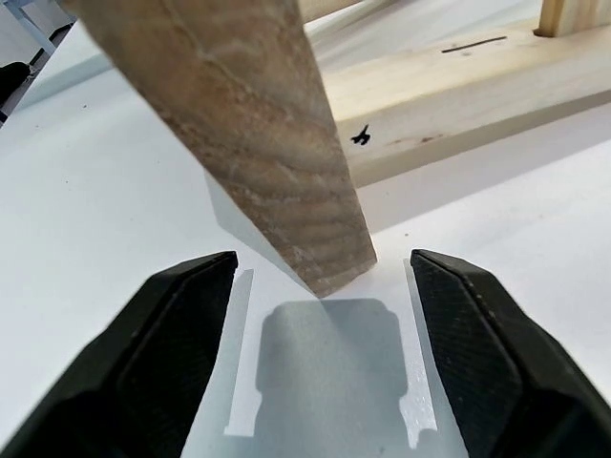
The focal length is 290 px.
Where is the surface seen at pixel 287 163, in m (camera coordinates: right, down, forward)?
(-0.006, -0.018, 0.065)

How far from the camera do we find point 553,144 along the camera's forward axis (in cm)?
12.5

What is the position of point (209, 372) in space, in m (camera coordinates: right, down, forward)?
(-0.030, 0.037, 0.083)

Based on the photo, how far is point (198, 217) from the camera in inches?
5.66

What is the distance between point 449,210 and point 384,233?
0.028 meters

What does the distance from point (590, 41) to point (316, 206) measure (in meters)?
0.127

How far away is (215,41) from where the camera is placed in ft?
0.150

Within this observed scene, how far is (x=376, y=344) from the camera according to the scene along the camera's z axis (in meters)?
0.096

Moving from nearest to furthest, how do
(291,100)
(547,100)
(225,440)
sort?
(291,100) < (225,440) < (547,100)

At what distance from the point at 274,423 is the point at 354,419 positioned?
0.081ft

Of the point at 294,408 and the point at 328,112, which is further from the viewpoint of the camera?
the point at 294,408

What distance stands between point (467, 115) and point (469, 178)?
2.6cm

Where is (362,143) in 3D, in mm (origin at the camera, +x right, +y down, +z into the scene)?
(18, -37, 108)

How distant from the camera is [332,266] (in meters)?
0.096

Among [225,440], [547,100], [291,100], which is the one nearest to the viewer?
[291,100]

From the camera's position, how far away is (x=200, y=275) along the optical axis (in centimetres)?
8.0

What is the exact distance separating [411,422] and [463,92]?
11.0cm

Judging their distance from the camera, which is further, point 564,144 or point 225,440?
point 564,144

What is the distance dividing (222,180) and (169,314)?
3.1 centimetres

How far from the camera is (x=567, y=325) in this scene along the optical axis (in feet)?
0.284

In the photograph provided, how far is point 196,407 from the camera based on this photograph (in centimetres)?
7.4

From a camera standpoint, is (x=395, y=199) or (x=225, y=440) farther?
(x=395, y=199)

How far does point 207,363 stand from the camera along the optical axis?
3.22 inches
